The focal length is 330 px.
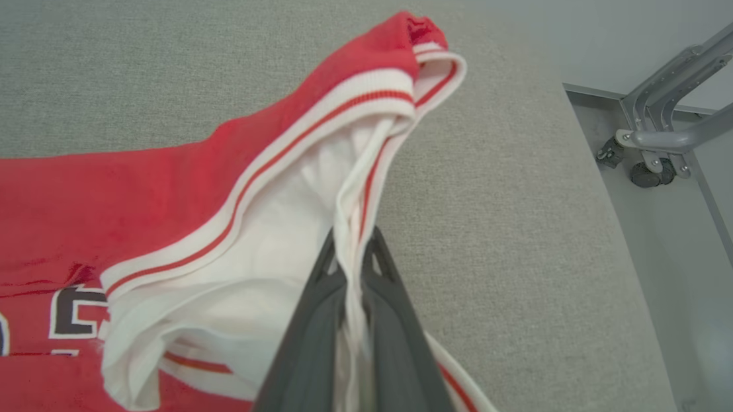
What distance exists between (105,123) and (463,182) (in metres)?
0.23

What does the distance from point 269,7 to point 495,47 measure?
8.06 inches

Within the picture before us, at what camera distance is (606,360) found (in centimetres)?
19.8

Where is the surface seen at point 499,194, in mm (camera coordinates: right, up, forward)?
(93, 8, 230)

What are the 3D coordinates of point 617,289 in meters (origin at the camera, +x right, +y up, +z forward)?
(0.174, -0.058, 0.223)

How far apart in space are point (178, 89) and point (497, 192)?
225 mm

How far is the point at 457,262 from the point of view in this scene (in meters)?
0.20

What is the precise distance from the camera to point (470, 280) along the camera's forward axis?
7.81 inches

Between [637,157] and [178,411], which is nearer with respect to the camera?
[178,411]

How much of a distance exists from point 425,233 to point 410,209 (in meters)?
0.02

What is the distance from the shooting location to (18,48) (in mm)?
200

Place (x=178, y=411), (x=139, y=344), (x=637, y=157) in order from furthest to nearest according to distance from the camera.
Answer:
(x=637, y=157)
(x=178, y=411)
(x=139, y=344)

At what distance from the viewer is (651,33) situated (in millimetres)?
629

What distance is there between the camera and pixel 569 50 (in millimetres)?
669

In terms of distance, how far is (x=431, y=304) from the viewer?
0.19 m

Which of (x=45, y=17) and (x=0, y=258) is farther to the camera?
(x=45, y=17)

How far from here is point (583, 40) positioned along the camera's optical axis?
647 millimetres
